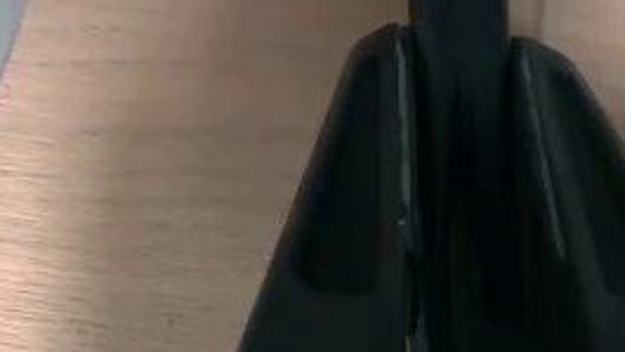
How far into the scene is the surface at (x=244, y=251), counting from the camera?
I'd estimate 0.130 m.
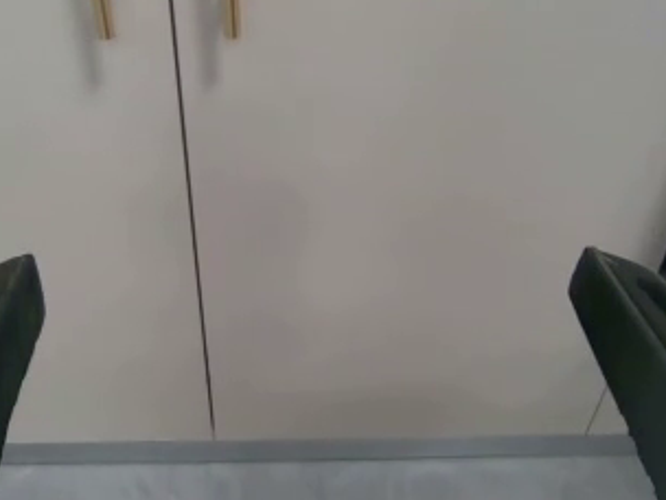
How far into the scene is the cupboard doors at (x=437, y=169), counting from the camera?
I'd estimate 0.494 m.
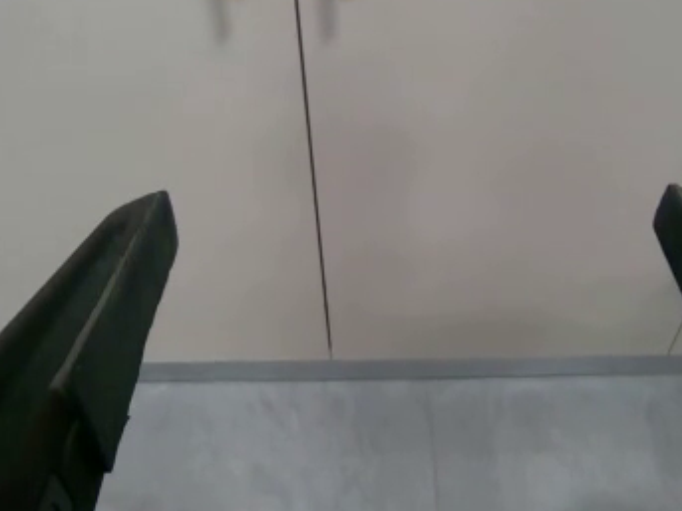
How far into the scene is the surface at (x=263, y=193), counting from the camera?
I'd estimate 0.567 m.
